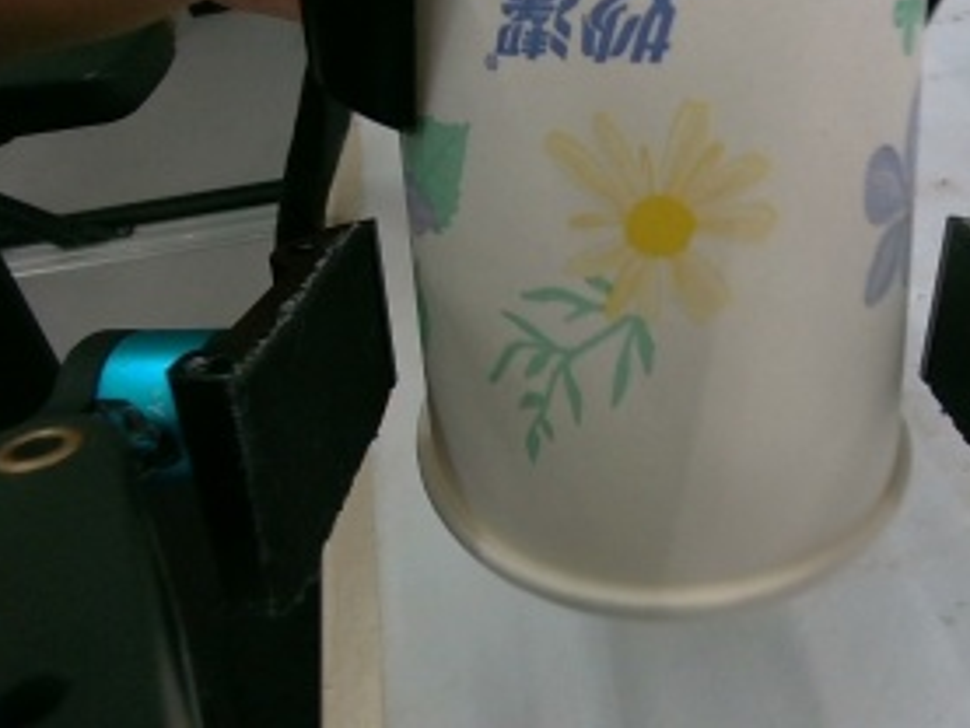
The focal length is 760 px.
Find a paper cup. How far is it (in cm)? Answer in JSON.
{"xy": [656, 152], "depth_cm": 6.9}
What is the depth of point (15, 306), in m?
0.405
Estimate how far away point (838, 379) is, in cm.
7.9
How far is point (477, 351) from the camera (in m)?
0.081
